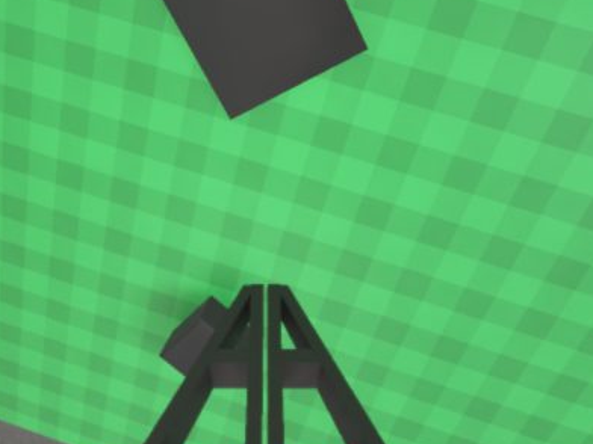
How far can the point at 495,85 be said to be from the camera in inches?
6.92

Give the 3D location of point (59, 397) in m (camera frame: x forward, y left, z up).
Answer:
(0.292, 0.151, -0.110)

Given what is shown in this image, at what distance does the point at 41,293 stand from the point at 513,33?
0.268 metres

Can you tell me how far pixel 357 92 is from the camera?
0.183 metres

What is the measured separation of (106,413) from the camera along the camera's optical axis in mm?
292

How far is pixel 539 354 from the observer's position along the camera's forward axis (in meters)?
0.230

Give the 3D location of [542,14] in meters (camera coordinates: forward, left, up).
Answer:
(0.162, -0.090, 0.077)

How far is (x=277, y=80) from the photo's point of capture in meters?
0.182

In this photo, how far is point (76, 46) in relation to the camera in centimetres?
18.7

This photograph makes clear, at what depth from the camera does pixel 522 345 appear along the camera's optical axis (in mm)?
229

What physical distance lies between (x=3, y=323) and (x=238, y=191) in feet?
0.580

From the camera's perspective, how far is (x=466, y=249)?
21.0 centimetres
